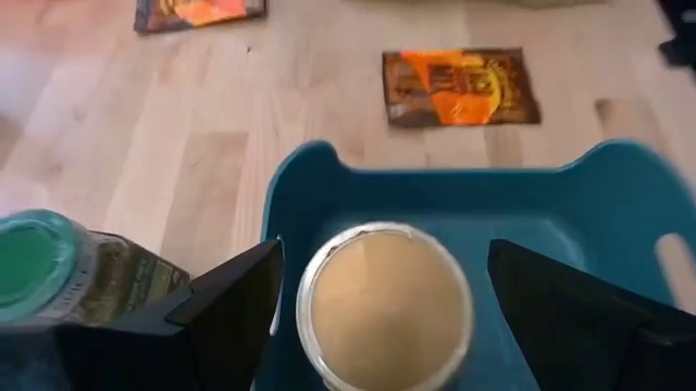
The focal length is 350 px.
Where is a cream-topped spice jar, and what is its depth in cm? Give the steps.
Pixel: (385, 305)
Opposite edges: (297, 306), (472, 306)
Apparent size = 472 - 297 = 175 px
Physical size ≈ 5.7 cm
Depth = focal length × physical size / apparent size = 350 × 5.7 / 175 = 11.4 cm
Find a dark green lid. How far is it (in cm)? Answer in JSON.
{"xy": [37, 232], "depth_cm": 13.5}
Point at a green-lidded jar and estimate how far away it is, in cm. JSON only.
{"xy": [81, 276], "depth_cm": 13.5}
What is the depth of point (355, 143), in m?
0.28
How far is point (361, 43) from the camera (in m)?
0.32
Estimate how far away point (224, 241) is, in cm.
24.4
